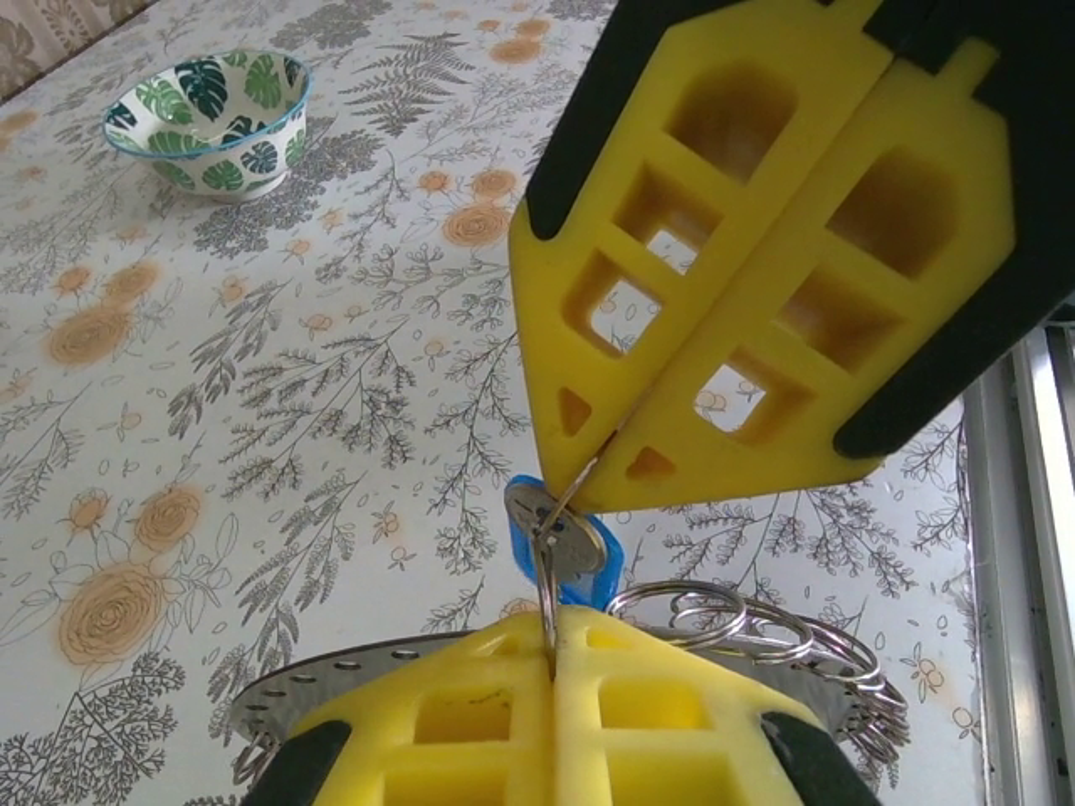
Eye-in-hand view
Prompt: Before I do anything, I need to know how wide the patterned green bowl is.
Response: About 119 mm, judging by the image.

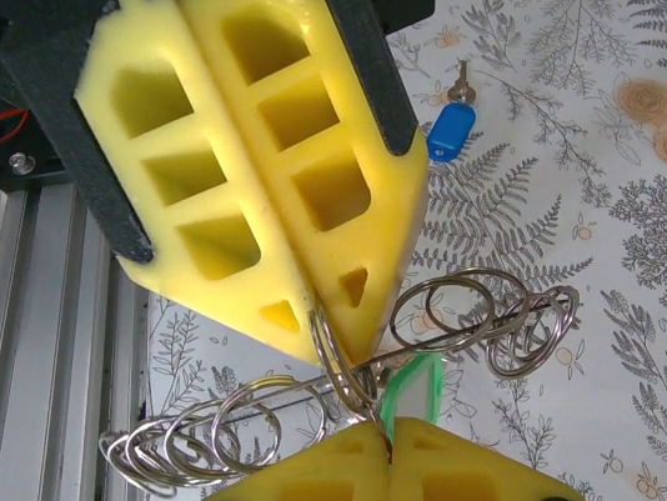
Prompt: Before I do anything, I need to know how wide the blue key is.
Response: About 21 mm, judging by the image.

